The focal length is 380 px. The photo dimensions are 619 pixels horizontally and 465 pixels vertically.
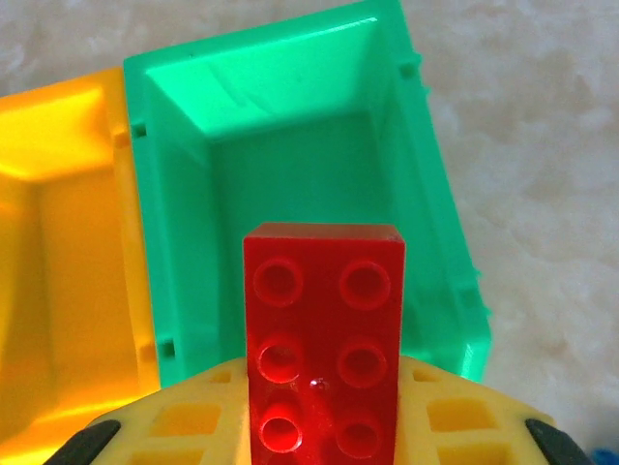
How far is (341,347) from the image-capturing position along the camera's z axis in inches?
2.72

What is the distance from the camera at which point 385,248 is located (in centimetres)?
6.7

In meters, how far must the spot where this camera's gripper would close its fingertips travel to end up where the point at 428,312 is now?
0.100

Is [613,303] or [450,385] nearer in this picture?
[450,385]

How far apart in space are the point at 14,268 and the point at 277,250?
0.721ft

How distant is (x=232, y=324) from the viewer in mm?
193

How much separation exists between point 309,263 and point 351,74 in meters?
0.151

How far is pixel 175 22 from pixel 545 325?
0.294 metres

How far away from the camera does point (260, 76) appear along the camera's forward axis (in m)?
0.179

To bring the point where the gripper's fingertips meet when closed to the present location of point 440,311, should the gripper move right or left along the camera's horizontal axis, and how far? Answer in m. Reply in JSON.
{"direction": "right", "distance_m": 0.054}

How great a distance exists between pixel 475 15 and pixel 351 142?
0.110m

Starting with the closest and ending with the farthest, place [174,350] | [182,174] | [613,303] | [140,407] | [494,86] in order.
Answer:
[140,407] → [174,350] → [182,174] → [613,303] → [494,86]

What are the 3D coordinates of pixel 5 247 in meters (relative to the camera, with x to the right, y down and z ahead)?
(-0.171, 0.006, 0.212)

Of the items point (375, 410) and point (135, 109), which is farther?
point (135, 109)

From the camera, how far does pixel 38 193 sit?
0.800ft

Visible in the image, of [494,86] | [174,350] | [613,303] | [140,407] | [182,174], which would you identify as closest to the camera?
[140,407]

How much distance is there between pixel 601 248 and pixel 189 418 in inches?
8.97

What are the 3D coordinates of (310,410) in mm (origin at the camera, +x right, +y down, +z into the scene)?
(0, 33, 72)

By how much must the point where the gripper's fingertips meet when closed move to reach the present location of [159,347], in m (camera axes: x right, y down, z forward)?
(-0.057, 0.006, 0.050)

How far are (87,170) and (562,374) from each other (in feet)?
0.990

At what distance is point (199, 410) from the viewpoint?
0.066 m

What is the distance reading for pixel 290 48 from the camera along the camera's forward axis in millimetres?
164

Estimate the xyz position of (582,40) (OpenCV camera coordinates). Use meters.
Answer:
(0.159, -0.114, 0.219)

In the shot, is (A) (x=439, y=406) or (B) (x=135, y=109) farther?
(B) (x=135, y=109)

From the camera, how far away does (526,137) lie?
0.216 m

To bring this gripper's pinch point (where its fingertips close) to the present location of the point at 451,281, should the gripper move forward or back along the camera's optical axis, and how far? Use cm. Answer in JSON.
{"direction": "forward", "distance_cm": 4.4}

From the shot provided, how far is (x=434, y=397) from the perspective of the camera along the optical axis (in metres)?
0.069
